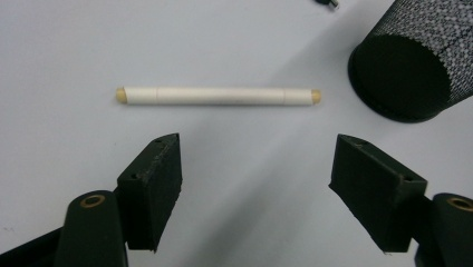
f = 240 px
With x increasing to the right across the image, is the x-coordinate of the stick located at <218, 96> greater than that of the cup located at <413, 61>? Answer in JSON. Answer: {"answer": "no"}
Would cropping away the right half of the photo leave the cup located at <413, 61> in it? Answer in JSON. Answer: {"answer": "no"}
